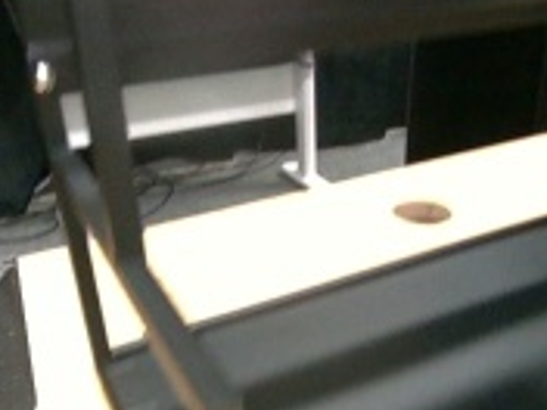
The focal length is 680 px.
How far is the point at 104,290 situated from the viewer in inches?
13.39

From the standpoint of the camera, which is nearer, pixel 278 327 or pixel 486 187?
pixel 278 327

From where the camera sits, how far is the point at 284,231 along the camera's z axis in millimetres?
398

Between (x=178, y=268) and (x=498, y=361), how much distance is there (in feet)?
0.560

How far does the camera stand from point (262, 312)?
1.003 ft

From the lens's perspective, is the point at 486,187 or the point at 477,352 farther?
the point at 486,187

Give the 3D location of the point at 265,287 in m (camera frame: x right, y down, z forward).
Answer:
(-0.004, 0.042, 0.339)

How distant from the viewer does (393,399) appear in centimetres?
25.2

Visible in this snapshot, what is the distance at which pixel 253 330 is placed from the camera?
0.296 metres

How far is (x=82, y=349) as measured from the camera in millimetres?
294

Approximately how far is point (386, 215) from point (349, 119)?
6.614 feet

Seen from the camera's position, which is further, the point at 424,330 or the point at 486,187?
the point at 486,187

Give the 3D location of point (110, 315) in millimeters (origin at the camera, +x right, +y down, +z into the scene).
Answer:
(-77, 52, 318)

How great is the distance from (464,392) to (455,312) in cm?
5.6

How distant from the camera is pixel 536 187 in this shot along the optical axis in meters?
0.446

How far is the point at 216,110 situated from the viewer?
1.713m

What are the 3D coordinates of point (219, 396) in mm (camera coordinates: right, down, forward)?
(-10, 36, 125)

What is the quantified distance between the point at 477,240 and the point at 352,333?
10.5cm

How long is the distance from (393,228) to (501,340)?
125mm

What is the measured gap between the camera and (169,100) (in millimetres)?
1655

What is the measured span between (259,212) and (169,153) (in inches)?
82.41
